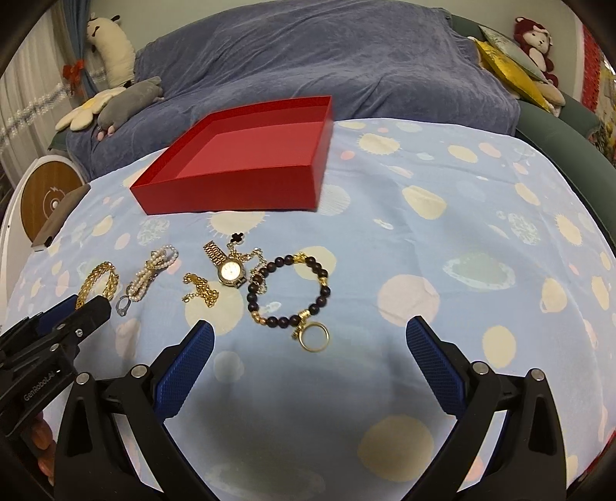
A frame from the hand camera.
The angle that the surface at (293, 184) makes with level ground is 88 degrees.
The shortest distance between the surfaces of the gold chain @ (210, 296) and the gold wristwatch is 0.9 centimeters.
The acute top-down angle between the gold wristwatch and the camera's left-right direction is 39 degrees.
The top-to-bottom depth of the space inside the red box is 4.7 centimeters.
